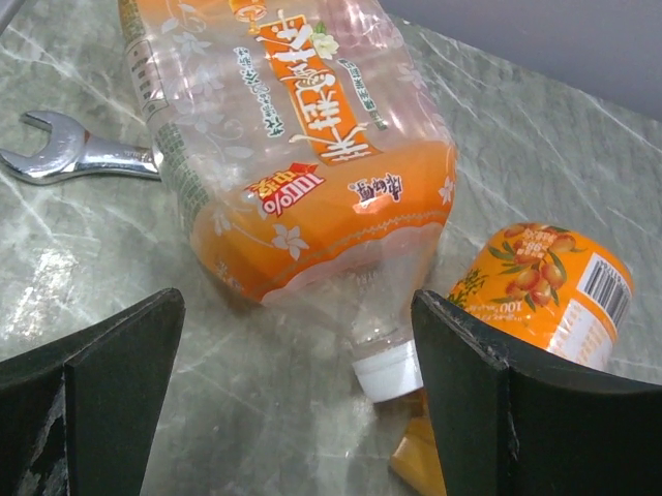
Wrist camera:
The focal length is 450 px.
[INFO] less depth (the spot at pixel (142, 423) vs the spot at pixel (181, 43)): the spot at pixel (142, 423)
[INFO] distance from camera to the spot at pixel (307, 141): 15.6 centimeters
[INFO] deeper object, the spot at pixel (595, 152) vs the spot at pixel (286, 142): the spot at pixel (595, 152)
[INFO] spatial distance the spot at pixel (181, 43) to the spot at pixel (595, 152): 26.8 centimeters
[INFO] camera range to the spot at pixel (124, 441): 10.5 centimeters
